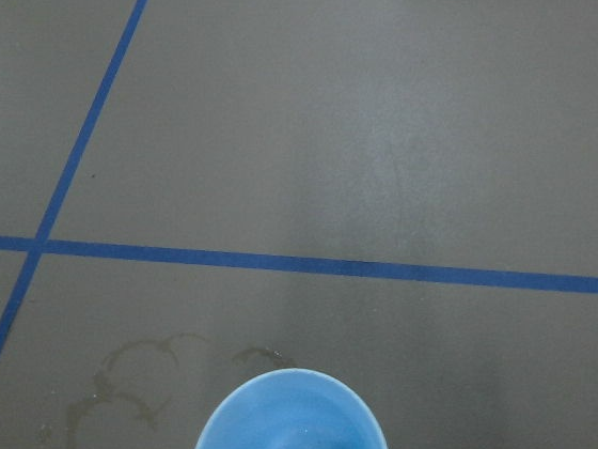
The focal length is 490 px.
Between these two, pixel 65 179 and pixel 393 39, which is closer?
pixel 65 179

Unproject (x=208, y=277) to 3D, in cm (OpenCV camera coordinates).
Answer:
(-5.7, 3.3, 31.3)

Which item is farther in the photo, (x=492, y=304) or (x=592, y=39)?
(x=592, y=39)

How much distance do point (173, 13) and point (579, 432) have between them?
426mm

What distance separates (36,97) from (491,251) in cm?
36.7

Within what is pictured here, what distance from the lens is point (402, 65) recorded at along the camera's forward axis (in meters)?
0.374

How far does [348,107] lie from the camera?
361mm

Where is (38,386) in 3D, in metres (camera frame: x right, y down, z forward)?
(-0.153, 0.095, 0.295)

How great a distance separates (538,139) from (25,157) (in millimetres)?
373

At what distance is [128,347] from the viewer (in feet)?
0.980

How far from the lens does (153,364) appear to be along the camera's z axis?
0.960 feet

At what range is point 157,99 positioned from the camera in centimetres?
38.6

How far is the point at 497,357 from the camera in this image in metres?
0.272

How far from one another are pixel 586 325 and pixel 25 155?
0.398 m

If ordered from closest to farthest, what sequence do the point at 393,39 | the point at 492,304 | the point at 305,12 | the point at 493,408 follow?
1. the point at 493,408
2. the point at 492,304
3. the point at 393,39
4. the point at 305,12

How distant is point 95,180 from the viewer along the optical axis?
358 mm

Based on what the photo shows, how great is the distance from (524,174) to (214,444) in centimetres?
24.9

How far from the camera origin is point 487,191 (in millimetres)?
317

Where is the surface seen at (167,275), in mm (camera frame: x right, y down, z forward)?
(-84, 32, 317)

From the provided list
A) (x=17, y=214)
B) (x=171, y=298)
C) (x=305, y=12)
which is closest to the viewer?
(x=171, y=298)

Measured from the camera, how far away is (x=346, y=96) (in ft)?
1.202

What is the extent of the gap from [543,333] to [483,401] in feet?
0.171

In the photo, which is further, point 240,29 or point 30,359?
point 240,29
